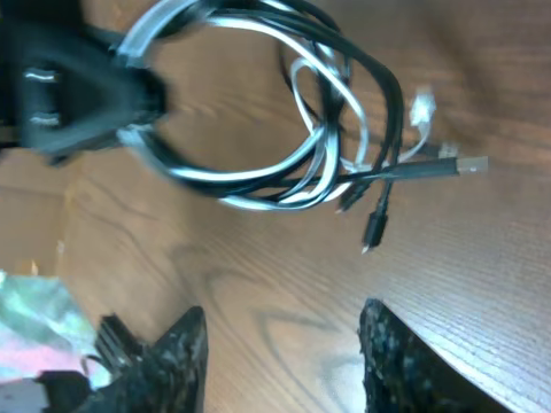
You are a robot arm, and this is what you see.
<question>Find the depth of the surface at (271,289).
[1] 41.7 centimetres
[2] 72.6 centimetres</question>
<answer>[1] 41.7 centimetres</answer>
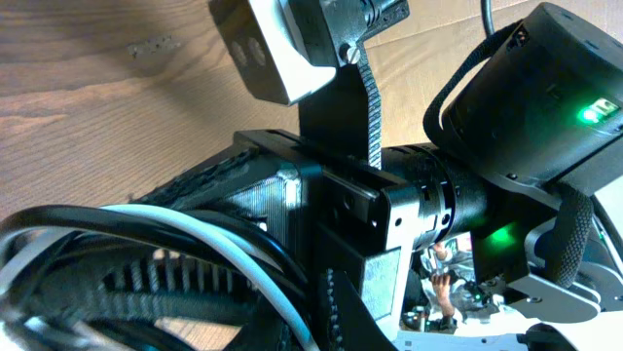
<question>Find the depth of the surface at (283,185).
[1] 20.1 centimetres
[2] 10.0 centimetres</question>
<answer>[2] 10.0 centimetres</answer>
